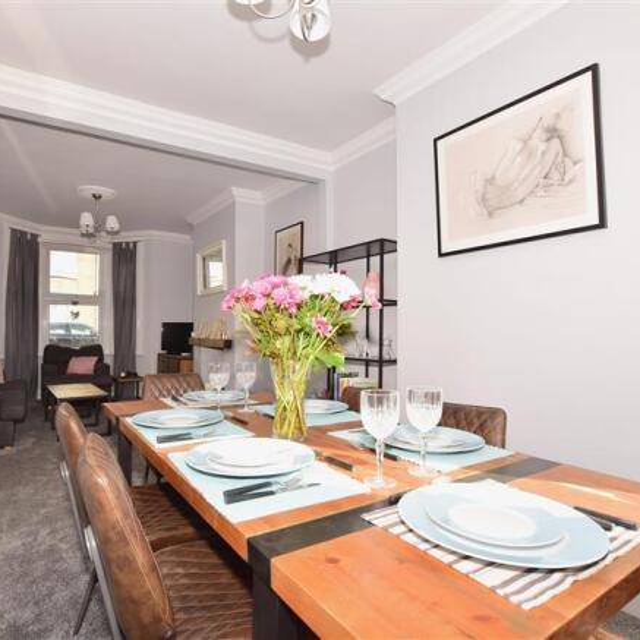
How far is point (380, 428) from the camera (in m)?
0.826
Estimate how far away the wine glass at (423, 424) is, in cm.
94.1
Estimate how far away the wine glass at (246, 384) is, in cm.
170.8
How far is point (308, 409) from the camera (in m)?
1.659
